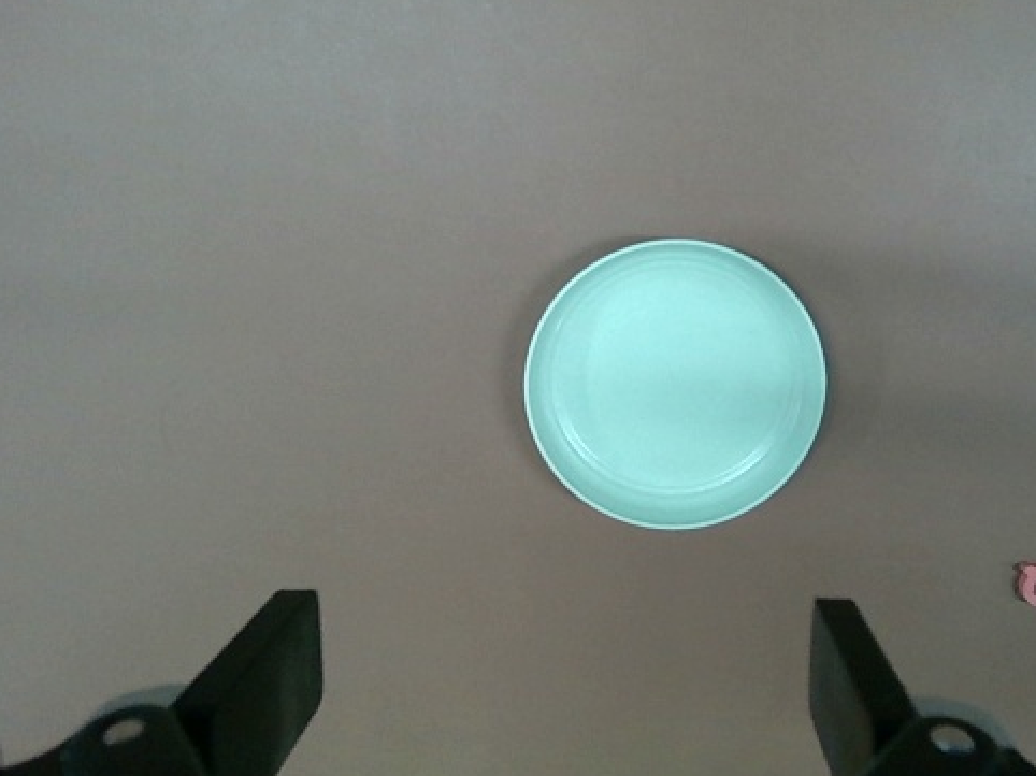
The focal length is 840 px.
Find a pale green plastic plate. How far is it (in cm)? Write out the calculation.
Pixel: (673, 372)
Edges: (570, 489), (778, 280)
Span in pixels = sqrt((778 - 570)^2 + (489 - 280)^2) = 295 px
Physical span ≈ 19.9 cm
Depth = focal length * physical span / span in pixels = 840 * 19.9 / 295 = 56.7 cm
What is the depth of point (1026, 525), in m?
0.604
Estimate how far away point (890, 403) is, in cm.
58.2
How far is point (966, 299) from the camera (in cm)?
56.7
